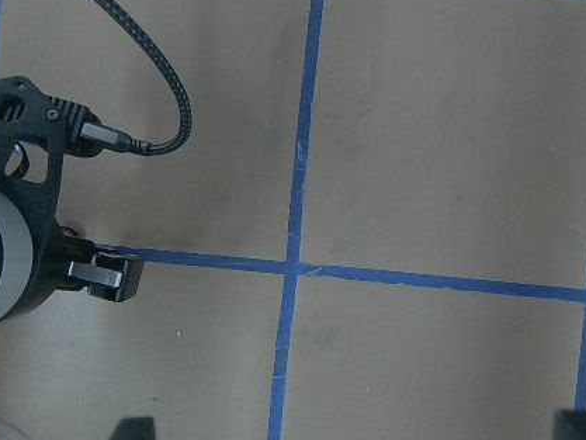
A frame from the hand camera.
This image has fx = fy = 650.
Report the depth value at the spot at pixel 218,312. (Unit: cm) 50.6 cm
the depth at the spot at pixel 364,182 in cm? 50.4 cm
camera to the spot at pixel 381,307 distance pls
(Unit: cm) 50.9 cm
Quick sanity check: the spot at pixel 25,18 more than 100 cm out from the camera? nope
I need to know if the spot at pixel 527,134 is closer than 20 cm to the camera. nope
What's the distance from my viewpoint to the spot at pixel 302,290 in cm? 50.7 cm
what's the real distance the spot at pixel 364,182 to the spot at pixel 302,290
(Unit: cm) 9.6 cm
